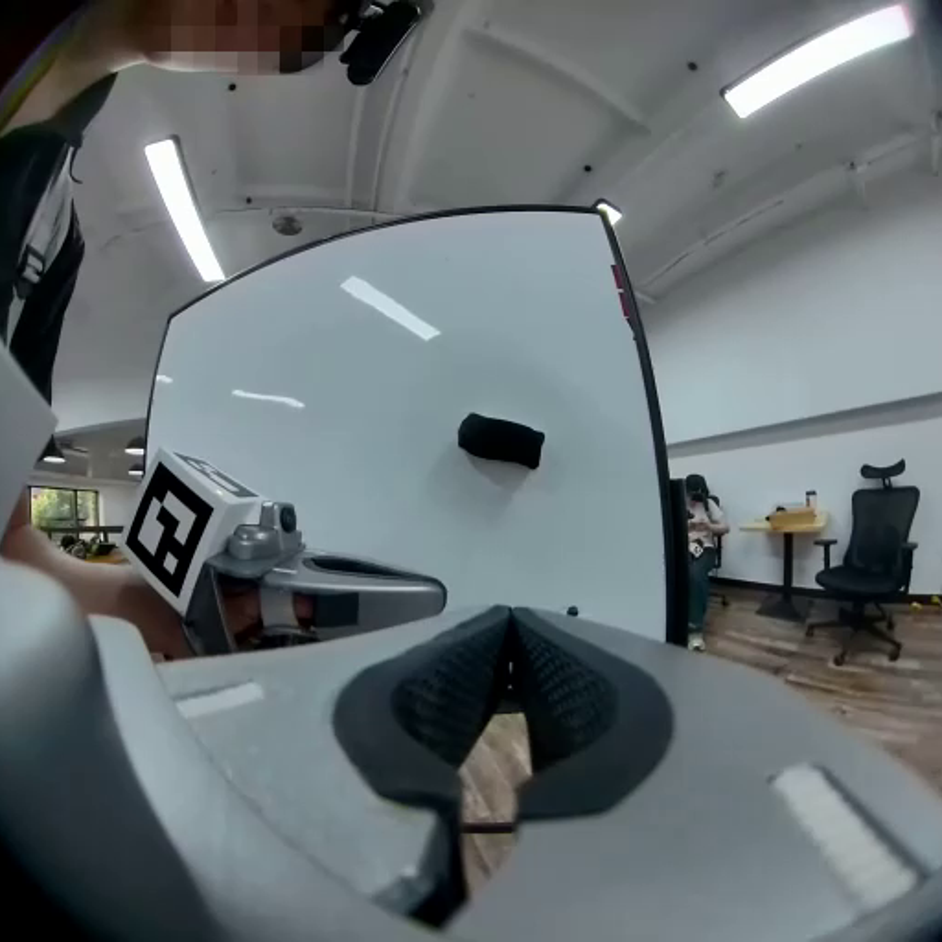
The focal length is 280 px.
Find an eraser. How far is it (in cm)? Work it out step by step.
Pixel: (501, 442)
Edges: (458, 430), (542, 450)
Span in pixels = sqrt((542 - 458)^2 + (450 - 430)^2) = 86 px
Actual span: about 12.0 cm
Distance from the camera = focal length * actual span / span in pixels = 280 * 12.0 / 86 = 39.1 cm
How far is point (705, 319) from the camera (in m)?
2.167
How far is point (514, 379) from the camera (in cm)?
42.1
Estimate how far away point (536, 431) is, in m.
0.381
